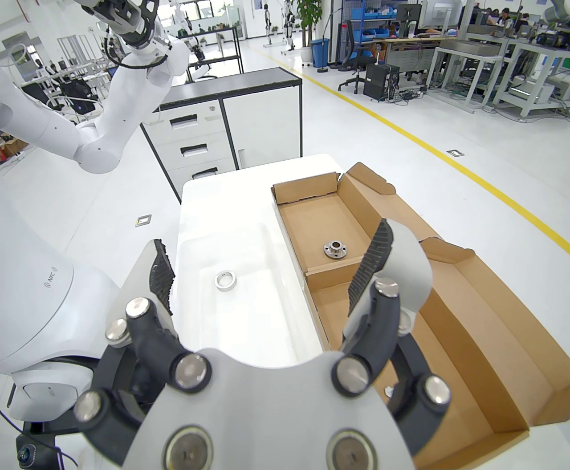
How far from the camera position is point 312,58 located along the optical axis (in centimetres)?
459.8

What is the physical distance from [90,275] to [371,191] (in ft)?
2.481

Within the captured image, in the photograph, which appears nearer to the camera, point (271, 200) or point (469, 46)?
point (271, 200)

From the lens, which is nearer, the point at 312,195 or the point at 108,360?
the point at 108,360

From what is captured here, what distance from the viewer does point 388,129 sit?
245.7cm

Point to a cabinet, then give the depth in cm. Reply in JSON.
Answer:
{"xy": [231, 120], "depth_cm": 99.7}

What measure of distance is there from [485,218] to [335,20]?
493.7 cm

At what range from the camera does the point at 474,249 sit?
4.136 ft

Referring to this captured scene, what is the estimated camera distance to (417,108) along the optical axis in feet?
9.173

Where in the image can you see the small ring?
(225, 280)

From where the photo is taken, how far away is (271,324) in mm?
425

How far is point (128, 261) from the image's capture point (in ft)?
4.849

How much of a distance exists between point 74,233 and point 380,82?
4.004m

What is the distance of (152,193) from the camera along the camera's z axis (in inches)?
79.93

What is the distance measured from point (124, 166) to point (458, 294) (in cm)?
311.8

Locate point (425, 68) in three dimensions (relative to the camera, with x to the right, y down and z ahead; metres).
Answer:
(2.421, -2.512, 3.234)

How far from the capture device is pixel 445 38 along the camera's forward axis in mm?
2779

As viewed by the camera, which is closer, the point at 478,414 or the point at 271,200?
the point at 478,414

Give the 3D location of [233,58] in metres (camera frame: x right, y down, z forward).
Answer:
(-0.590, -2.378, 3.002)
